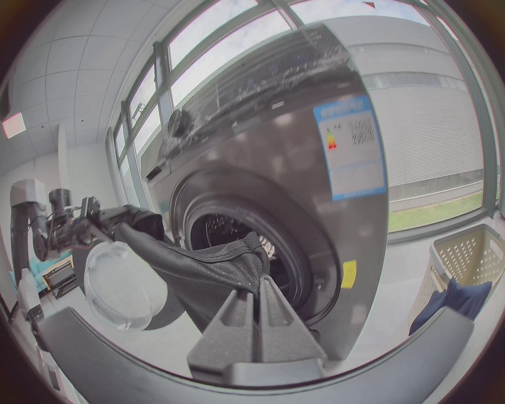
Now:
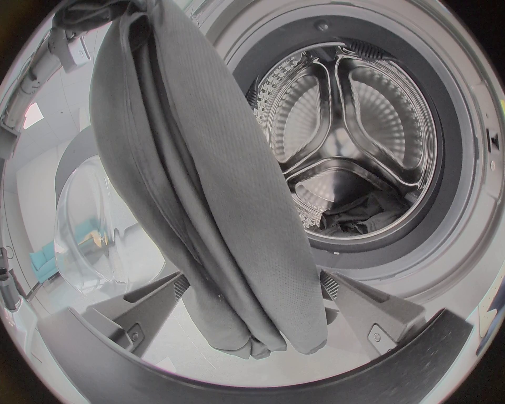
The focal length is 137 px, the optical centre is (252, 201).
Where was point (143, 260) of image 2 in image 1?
[152, 302]
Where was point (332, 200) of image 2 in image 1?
[272, 251]
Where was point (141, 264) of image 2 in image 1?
[151, 305]
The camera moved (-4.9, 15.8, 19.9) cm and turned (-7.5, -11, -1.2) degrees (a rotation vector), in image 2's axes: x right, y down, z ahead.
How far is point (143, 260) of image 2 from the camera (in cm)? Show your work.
In image 1: (152, 302)
Lens distortion: too large to triangulate
Depth by eye ≈ 20.9 cm
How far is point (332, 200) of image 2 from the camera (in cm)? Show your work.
In image 1: (272, 251)
Lens distortion: too large to triangulate
Depth by eye ≈ 39.3 cm
